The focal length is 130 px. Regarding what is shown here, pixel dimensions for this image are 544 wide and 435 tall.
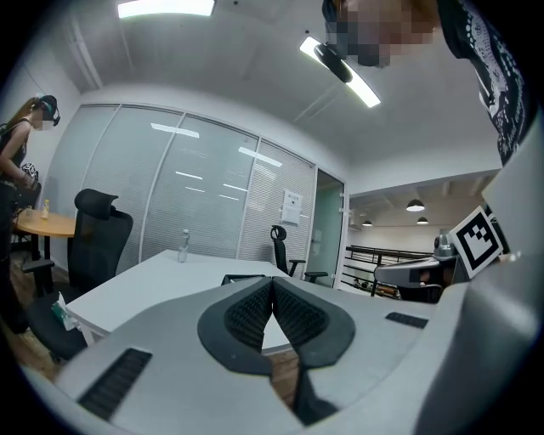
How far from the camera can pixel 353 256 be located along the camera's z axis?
2.898 m

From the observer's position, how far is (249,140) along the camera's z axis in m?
1.635

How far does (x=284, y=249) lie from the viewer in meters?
1.195

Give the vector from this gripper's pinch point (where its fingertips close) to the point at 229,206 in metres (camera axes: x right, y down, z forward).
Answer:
(-0.490, -0.169, 1.365)

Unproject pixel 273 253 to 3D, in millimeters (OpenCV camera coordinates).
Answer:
(36, 513, 1687)

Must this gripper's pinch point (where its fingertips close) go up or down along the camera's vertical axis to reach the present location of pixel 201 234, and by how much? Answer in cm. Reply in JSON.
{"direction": "down", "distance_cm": 15.0}

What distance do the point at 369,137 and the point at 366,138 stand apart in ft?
0.241

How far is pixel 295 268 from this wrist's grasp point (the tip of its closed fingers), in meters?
1.731

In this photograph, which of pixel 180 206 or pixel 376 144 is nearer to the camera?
pixel 180 206

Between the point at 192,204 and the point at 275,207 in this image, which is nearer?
the point at 192,204

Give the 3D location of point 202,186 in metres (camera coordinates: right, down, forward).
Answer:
(-0.777, -0.336, 1.347)

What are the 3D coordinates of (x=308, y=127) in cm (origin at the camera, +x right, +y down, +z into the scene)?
(75.3, -173.1, 216.9)

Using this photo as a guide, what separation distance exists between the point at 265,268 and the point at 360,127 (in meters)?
3.420

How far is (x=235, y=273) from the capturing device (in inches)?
32.17

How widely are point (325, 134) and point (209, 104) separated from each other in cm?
227.2

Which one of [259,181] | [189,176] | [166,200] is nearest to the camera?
[166,200]

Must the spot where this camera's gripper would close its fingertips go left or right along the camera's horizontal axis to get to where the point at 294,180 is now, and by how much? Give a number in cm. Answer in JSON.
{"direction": "right", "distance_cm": 36.2}

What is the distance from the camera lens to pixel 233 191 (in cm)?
150.2

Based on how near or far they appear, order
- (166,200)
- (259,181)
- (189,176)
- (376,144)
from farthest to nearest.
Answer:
1. (376,144)
2. (259,181)
3. (189,176)
4. (166,200)

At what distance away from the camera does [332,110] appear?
1980 millimetres

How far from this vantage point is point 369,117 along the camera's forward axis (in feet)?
6.232

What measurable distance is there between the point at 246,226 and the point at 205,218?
0.496 meters

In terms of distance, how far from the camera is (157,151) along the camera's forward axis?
3.657ft

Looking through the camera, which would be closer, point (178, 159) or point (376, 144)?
point (178, 159)

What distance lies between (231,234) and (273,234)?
1.664ft

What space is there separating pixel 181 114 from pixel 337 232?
3291mm

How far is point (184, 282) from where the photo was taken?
509mm
